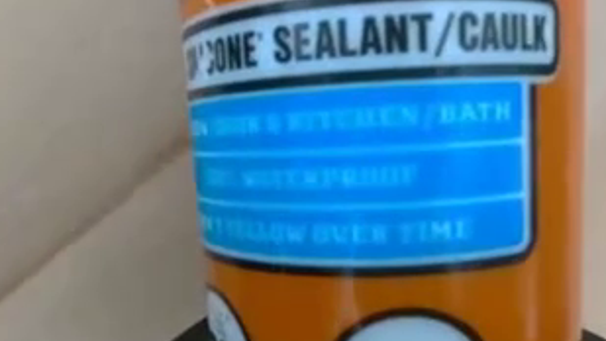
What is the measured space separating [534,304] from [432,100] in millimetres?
25

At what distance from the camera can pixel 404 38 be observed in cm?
6.2

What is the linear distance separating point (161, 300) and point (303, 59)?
7.8 centimetres

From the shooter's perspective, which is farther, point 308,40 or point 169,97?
point 169,97

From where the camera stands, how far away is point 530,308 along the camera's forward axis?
66mm

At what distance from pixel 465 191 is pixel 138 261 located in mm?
81

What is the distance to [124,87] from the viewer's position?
0.124 m

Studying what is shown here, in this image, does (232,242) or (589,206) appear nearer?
(232,242)

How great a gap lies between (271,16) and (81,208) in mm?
74

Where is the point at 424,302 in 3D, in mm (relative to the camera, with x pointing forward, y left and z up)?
(63, -12, -14)

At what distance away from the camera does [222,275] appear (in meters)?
0.074

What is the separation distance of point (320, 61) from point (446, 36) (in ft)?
0.040

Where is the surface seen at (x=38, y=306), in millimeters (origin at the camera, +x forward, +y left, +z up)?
(123, 51, -27)

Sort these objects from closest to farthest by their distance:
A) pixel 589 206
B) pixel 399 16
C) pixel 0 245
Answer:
1. pixel 399 16
2. pixel 0 245
3. pixel 589 206

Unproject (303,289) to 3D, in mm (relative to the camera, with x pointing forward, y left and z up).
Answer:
(66, 0, -13)

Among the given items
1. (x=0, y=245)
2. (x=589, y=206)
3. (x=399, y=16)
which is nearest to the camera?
(x=399, y=16)

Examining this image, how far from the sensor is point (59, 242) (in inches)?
4.84

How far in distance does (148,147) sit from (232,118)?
59mm

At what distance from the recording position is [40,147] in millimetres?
122

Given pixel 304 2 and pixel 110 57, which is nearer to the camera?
pixel 304 2

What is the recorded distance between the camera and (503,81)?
64mm

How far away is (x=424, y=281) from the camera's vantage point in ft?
0.208

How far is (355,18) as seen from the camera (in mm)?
62
